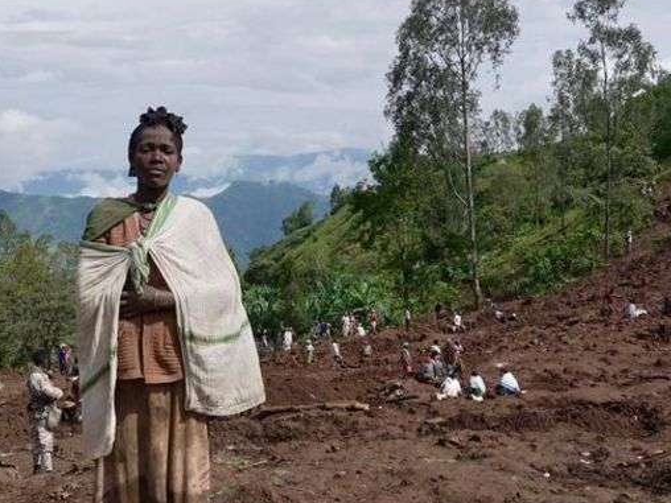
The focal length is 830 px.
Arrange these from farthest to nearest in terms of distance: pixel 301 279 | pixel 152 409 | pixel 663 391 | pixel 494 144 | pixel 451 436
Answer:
pixel 494 144
pixel 301 279
pixel 663 391
pixel 451 436
pixel 152 409

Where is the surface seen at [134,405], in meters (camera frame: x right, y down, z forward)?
(-0.91, 0.70, 3.66)

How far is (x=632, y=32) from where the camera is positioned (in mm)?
24850

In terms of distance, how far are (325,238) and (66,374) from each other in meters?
38.0

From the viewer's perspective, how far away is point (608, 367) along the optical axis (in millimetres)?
16184

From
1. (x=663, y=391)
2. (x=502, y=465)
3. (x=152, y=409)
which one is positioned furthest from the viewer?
(x=663, y=391)

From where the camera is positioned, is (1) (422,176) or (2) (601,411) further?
(1) (422,176)

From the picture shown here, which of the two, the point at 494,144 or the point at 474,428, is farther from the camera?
the point at 494,144

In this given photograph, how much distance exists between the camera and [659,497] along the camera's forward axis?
7.84 m

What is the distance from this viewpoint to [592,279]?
28208mm

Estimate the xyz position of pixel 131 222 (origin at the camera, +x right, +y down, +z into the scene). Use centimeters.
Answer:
(-95, -14, 380)

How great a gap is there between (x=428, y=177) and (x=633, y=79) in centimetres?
649

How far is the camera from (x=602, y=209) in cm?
3045

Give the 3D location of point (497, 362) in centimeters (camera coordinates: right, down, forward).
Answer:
(313, 221, 1706)

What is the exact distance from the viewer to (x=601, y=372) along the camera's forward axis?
51.4 ft

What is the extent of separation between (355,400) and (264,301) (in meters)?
14.8

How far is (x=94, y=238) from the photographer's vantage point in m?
3.72

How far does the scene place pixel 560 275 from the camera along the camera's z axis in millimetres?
29833

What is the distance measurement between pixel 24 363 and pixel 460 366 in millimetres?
18334

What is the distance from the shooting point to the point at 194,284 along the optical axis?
3.71m

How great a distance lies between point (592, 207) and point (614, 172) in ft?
10.9

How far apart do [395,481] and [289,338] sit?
15.6 metres

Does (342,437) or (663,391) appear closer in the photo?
(342,437)
